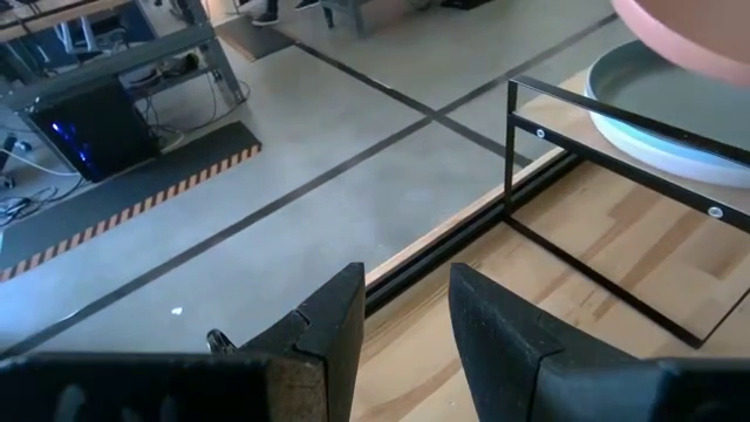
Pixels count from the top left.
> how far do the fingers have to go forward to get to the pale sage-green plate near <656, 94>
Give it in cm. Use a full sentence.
Ignoring sideways offset, the pale sage-green plate near <656, 94> is ahead of the fingertips along the approach axis by 23.3 cm.
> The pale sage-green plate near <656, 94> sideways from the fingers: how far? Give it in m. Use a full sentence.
The lateral move that lines the hand up with the pale sage-green plate near <656, 94> is 0.222 m to the right.
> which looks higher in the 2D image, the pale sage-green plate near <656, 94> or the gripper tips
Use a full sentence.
The pale sage-green plate near <656, 94> is higher in the 2D image.
